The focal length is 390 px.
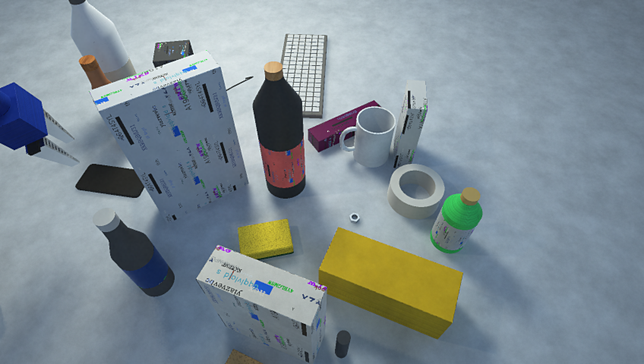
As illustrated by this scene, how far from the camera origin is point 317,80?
1.060m

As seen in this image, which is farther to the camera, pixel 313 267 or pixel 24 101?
pixel 313 267

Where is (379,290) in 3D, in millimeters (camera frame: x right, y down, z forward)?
(92, 176, 622)

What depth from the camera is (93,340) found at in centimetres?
66.4

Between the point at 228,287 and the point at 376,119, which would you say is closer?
the point at 228,287

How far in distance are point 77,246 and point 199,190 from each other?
0.865ft

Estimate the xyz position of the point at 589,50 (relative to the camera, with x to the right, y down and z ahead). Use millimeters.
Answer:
(817, -402, 1179)

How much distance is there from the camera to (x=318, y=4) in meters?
1.327

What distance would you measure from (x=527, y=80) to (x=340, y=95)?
1.750 ft

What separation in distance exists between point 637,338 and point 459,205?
0.386 meters

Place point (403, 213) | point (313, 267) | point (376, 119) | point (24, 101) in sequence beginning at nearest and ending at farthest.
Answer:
point (24, 101), point (313, 267), point (403, 213), point (376, 119)

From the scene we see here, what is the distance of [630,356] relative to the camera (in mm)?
654

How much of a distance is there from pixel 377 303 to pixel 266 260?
23.4 centimetres

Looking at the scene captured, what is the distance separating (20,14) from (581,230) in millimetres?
1736

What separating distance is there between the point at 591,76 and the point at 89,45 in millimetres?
1287

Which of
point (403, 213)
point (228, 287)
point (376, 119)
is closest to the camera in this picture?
point (228, 287)

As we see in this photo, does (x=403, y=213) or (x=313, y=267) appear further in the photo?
(x=403, y=213)

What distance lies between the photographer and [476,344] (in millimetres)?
664

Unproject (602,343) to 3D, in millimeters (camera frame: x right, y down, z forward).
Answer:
(484, 280, 666)

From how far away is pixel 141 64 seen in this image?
112.4 cm

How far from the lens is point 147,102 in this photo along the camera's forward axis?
0.586 m

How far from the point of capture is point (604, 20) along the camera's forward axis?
128.2cm

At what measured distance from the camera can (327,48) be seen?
1175mm
